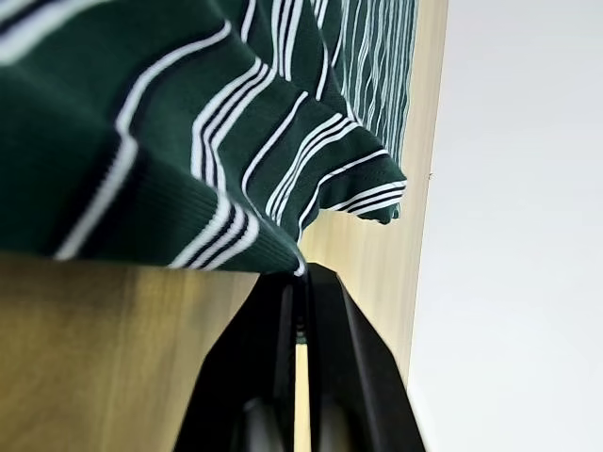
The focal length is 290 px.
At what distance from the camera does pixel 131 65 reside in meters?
0.063

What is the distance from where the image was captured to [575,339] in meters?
0.564

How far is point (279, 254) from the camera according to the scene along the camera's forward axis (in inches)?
3.32

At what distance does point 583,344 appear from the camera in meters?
0.557

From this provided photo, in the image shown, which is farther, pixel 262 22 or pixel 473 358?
pixel 473 358

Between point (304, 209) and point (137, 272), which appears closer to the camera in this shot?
point (137, 272)

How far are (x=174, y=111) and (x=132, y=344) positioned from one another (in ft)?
0.204

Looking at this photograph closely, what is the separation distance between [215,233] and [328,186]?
88 mm

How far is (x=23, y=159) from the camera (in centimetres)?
4.7

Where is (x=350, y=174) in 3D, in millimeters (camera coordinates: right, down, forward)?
(25, -35, 147)

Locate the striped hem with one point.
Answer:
[142, 141]

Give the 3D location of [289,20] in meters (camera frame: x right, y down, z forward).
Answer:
(-0.004, -0.084, 0.109)

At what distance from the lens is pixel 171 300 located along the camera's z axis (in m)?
0.082

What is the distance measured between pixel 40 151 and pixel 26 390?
4.7 cm

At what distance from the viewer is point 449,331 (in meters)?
0.666

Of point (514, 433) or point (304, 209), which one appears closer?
point (304, 209)

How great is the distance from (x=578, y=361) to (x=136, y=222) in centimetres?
80.2

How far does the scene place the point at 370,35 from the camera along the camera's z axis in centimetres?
19.4
